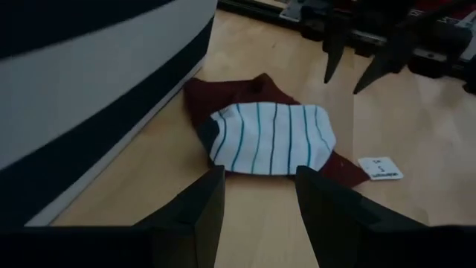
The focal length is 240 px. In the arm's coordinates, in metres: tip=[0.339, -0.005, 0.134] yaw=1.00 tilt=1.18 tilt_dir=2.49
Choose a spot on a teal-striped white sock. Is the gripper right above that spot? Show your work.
Teal-striped white sock: pixel (269, 139)
Spot straight below the gripper: below the image
Gap right in the image: about 0.036 m
Gap up in the image: about 0.114 m
Image right, in the arm's axes = (cos(yaw), sin(yaw)) = (cos(1.00), sin(1.00)) = (0.540, 0.841)
Image up, in the arm's axes = (-sin(yaw), cos(yaw)) = (-0.841, 0.540)
Move = gap right * image right + gap up * image up = 0.036 * (0.540, 0.841) + 0.114 * (-0.841, 0.540) = (-0.076, 0.092) m
New position = tip + move = (0.339, -0.005) + (-0.076, 0.092) = (0.263, 0.087) m
Length of the move = sqrt((-0.076)^2 + 0.092^2) = 0.119 m
Lined up (within 0.02 m)? 0.119 >= 0.02, so no
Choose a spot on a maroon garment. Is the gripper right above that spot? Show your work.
Maroon garment: pixel (245, 94)
Spot straight below the gripper: below the image
Gap right in the image: about 0.014 m
Gap up in the image: about 0.209 m
Image right, in the arm's axes = (cos(yaw), sin(yaw)) = (cos(1.00), sin(1.00)) = (0.540, 0.841)
Image up, in the arm's axes = (-sin(yaw), cos(yaw)) = (-0.841, 0.540)
Move = gap right * image right + gap up * image up = 0.014 * (0.540, 0.841) + 0.209 * (-0.841, 0.540) = (-0.168, 0.125) m
New position = tip + move = (0.339, -0.005) + (-0.168, 0.125) = (0.171, 0.120) m
Length of the move = sqrt((-0.168)^2 + 0.125^2) = 0.209 m
Lined up (within 0.02 m)? 0.209 >= 0.02, so no
